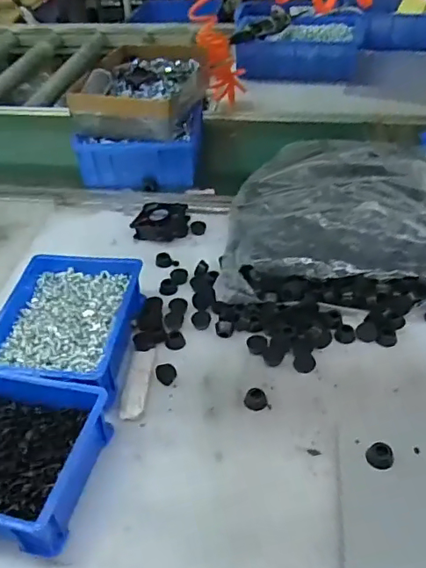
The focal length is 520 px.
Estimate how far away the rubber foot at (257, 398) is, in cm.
56.2
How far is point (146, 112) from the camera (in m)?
0.879
